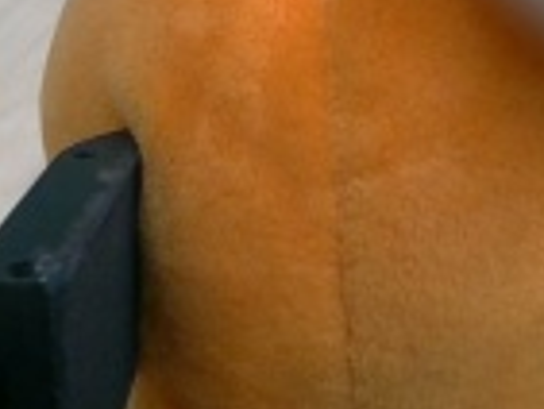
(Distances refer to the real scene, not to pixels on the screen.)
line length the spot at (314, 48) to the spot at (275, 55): 0.004 m
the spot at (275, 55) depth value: 0.077 m
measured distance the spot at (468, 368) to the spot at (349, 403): 0.012 m
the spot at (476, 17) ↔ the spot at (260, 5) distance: 0.020 m
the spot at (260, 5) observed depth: 0.078 m
